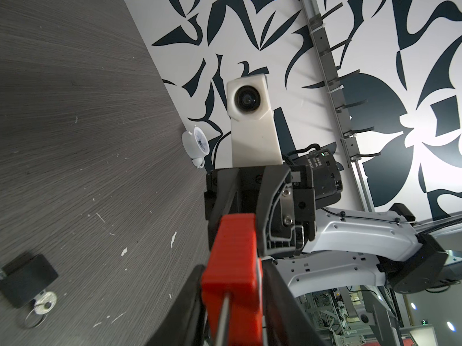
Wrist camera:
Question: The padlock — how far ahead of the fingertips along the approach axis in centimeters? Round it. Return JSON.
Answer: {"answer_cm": 5}

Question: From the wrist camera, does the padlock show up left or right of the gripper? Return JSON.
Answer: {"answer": "left"}

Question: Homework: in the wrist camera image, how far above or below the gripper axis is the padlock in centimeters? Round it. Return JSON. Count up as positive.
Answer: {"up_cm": -8}

